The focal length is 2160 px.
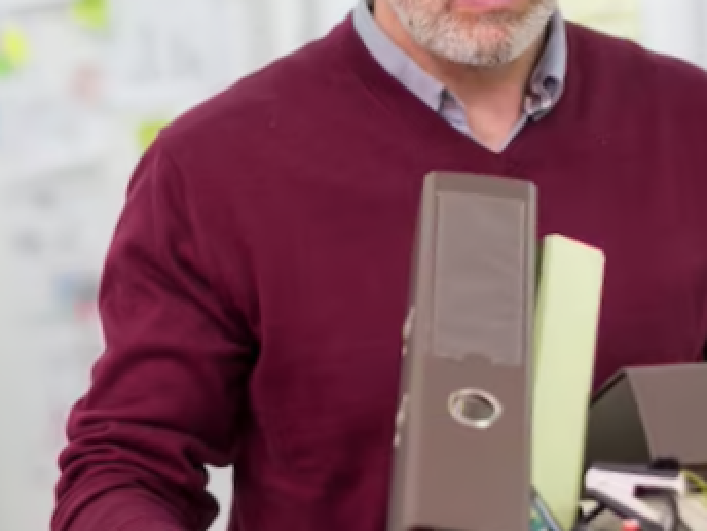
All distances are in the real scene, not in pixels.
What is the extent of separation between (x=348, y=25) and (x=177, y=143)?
0.18 meters

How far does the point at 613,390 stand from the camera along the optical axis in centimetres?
123

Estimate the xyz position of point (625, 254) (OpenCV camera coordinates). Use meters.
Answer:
(0.21, -0.01, 1.67)

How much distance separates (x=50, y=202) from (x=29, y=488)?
1.80ft

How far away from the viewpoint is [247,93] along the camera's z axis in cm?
172

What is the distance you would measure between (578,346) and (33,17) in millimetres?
3120

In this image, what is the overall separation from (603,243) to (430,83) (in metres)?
0.18

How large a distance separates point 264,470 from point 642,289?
322 mm

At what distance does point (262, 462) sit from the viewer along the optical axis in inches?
65.9

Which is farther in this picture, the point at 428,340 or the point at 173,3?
the point at 173,3

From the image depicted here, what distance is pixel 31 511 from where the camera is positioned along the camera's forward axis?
4.09m

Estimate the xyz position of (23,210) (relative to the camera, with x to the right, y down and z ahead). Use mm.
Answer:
(-618, -102, 4036)

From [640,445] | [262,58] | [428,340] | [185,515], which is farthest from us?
[262,58]

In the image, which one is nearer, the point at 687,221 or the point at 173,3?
the point at 687,221

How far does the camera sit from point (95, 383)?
1560 mm

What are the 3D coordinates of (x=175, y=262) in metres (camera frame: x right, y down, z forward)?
(-0.13, 0.00, 1.63)

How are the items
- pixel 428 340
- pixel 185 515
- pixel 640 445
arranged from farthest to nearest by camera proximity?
pixel 185 515
pixel 640 445
pixel 428 340

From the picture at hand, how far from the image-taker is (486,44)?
160cm

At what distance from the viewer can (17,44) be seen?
4.02 meters

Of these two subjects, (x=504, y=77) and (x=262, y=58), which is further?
(x=262, y=58)

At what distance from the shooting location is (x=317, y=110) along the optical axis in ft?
5.58

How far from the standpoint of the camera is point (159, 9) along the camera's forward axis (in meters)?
3.96

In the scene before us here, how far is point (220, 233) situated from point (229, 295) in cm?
5
